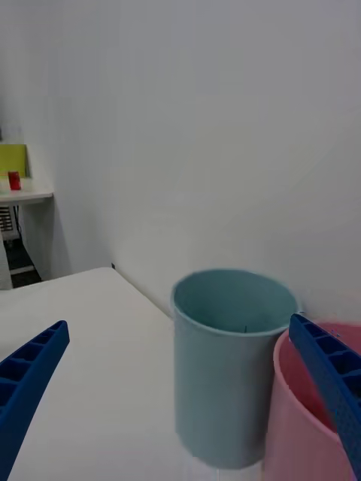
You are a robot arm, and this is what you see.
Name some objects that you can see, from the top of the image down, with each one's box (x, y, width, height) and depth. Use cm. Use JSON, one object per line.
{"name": "red cup", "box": [8, 171, 13, 19], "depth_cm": 150.6}
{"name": "light blue cup", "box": [171, 269, 128, 201], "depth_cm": 47.5}
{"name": "pink cup", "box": [265, 322, 96, 159], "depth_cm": 23.0}

